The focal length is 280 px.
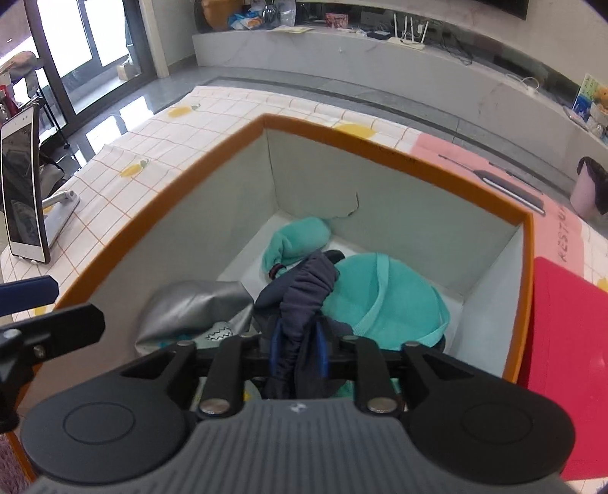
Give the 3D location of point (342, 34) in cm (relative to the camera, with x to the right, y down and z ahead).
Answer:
(23.7, -124.1, 121.9)

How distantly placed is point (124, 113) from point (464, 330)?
84.79 inches

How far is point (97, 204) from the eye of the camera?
1.046ft

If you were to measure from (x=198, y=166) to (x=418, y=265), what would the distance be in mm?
187

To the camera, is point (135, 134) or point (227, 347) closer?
point (227, 347)

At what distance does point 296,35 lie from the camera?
131.1 cm

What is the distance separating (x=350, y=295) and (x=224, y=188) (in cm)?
12.1

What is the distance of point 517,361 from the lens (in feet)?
0.284

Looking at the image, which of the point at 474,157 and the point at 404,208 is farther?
the point at 474,157

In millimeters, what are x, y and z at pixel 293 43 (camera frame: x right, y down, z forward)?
(-40, -1278, 1364)

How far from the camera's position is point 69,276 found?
10.04 inches

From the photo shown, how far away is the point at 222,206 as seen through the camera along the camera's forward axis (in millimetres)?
210

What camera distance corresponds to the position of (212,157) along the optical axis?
0.578 ft

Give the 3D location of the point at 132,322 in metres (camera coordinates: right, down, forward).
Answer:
(-0.116, 0.046, 0.170)

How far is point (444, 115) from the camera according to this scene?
1.204 m

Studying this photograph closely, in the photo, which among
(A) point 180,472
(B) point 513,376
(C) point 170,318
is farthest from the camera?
(C) point 170,318

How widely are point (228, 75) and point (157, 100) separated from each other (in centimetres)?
51.5

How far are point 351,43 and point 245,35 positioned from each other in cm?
76.0

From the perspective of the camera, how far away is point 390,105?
4.095 feet

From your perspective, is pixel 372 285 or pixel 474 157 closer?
pixel 372 285

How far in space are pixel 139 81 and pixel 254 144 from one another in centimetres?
243.6

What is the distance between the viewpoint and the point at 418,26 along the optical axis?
106.2 cm

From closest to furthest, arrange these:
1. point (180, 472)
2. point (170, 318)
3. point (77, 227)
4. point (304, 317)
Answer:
1. point (180, 472)
2. point (304, 317)
3. point (170, 318)
4. point (77, 227)
